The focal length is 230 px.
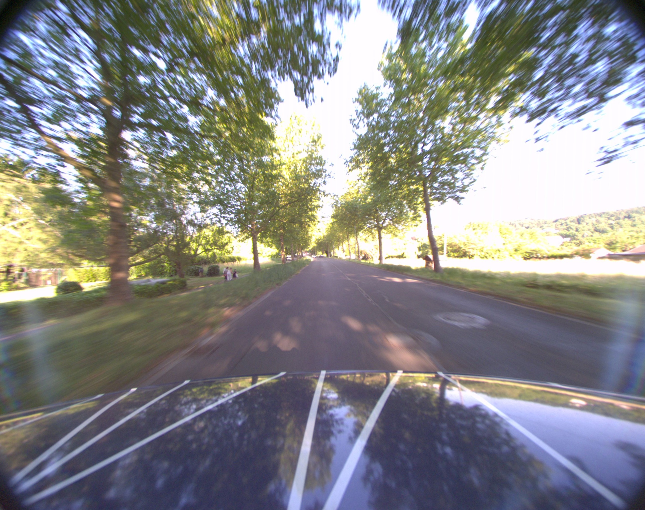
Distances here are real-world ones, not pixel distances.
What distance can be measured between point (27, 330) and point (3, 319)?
77 centimetres

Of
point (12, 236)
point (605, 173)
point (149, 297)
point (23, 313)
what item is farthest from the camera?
point (12, 236)

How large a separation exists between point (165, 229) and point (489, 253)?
2174 inches

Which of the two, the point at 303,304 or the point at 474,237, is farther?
the point at 474,237

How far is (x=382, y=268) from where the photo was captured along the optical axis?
2112 centimetres

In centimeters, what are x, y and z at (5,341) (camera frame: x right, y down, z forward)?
(-1084, 283, 771)

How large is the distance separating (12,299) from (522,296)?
29958 mm

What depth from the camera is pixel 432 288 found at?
32.4 feet

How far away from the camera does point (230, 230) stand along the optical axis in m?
28.2

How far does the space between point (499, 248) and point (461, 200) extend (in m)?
44.7

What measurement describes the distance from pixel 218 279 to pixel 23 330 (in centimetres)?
1780

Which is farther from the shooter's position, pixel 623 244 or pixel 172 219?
pixel 623 244

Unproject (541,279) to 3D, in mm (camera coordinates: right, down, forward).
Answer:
(16028, 1586, 16657)

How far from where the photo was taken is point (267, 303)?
26.6 feet

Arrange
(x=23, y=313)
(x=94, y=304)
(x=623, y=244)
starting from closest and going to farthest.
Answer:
(x=23, y=313) → (x=94, y=304) → (x=623, y=244)

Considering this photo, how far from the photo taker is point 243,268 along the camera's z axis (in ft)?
125

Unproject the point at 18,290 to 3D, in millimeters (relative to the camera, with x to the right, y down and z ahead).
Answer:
(-26269, 2850, 19502)

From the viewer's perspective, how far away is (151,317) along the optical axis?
18.8ft

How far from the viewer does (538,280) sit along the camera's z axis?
1449 cm

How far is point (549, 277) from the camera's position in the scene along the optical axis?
54.5 ft

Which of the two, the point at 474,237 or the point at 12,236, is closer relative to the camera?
the point at 12,236

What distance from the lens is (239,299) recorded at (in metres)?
7.86

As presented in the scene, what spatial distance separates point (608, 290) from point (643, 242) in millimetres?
52107
